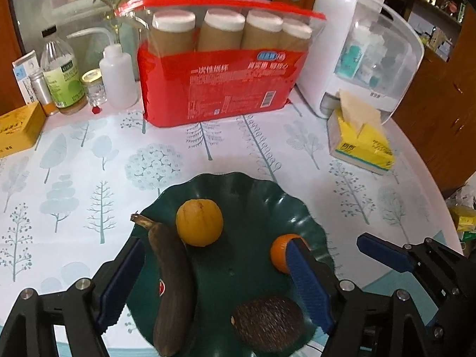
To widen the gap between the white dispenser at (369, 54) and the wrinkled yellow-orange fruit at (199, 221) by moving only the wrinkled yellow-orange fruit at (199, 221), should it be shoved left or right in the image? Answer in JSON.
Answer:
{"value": "left"}
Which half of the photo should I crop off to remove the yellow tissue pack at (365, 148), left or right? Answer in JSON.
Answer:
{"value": "right"}
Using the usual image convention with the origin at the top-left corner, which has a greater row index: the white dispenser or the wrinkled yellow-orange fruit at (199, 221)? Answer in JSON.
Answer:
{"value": "the wrinkled yellow-orange fruit"}
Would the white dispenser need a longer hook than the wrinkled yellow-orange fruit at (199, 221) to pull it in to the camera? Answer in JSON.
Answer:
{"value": "yes"}
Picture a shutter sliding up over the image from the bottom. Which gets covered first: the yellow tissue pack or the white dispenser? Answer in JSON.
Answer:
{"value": "the yellow tissue pack"}
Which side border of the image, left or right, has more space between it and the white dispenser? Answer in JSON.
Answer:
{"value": "left"}
